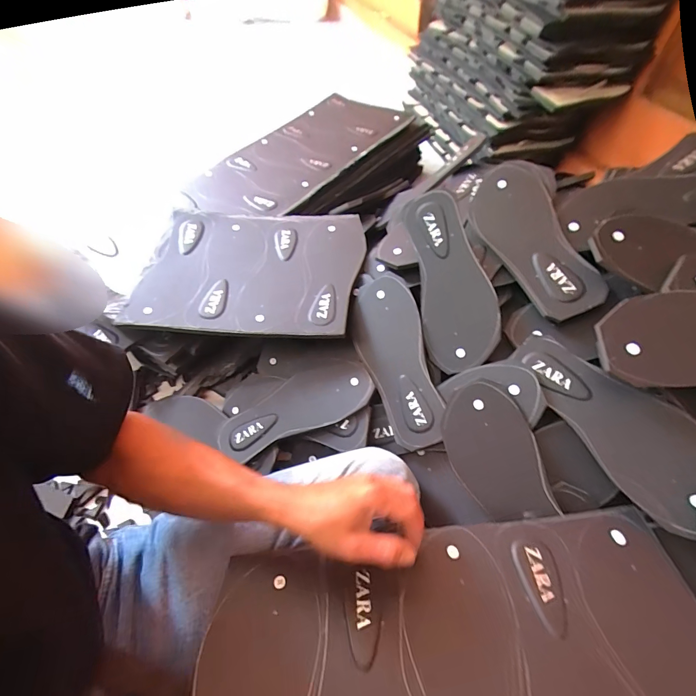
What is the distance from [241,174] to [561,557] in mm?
861

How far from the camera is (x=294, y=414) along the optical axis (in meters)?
0.524

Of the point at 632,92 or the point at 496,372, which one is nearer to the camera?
the point at 496,372

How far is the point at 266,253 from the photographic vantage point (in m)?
0.610

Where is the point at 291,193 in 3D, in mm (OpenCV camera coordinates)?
(-112, -304, 697)

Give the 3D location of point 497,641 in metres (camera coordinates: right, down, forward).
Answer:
(0.131, 0.256, 0.308)

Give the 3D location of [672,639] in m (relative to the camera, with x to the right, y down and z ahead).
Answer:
(0.280, 0.251, 0.304)

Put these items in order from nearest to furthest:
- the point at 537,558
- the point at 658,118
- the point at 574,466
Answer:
1. the point at 537,558
2. the point at 574,466
3. the point at 658,118

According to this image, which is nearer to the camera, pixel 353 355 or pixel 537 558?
pixel 537 558

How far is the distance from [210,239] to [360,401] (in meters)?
0.391

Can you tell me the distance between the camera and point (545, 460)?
16.74 inches

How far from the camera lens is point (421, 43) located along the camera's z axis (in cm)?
97.9

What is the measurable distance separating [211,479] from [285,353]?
0.970 ft

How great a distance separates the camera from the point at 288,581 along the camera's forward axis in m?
0.347

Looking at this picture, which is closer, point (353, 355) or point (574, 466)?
point (574, 466)

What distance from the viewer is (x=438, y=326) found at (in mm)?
494

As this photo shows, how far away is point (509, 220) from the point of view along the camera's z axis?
1.629 feet

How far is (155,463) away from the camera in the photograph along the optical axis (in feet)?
1.130

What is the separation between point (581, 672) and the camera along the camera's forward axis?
0.957 ft

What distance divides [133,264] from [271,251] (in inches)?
11.97

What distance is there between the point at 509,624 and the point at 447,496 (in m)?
0.153

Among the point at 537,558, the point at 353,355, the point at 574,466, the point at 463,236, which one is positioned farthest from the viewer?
the point at 353,355

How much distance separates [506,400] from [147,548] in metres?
0.440
